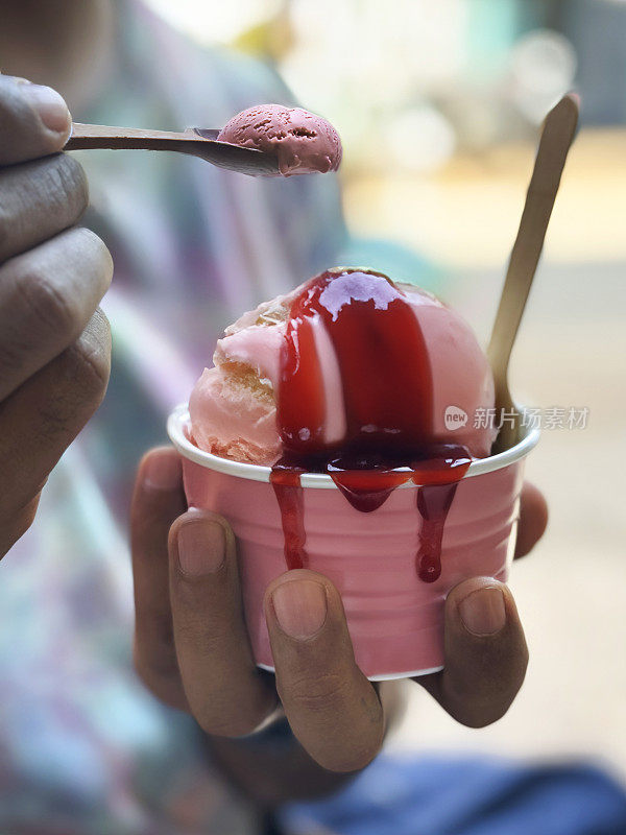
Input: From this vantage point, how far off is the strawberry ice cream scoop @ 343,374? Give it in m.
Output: From the look of it, the strawberry ice cream scoop @ 343,374 is 0.251 m from the camera.
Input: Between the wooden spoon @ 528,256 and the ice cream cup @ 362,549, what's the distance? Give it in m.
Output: Measured in 3D, the distance from the wooden spoon @ 528,256 to the ice cream cup @ 362,549 is 0.083 m.
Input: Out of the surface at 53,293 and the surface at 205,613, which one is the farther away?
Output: Of the surface at 53,293 and the surface at 205,613, the one farther from the camera is the surface at 205,613.
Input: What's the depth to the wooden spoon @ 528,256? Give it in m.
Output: From the viewpoint of this photo, the wooden spoon @ 528,256 is 0.274 m away.
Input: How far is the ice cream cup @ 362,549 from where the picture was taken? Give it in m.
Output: The ice cream cup @ 362,549 is at a depth of 0.247 m.
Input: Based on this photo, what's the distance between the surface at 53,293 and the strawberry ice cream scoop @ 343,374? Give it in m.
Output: Going straight from the surface at 53,293 to the strawberry ice cream scoop @ 343,374 covers 0.065 m.
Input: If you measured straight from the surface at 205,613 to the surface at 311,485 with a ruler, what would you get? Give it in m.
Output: Between the surface at 205,613 and the surface at 311,485, the distance is 0.044 m.
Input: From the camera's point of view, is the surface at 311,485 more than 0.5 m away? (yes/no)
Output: no
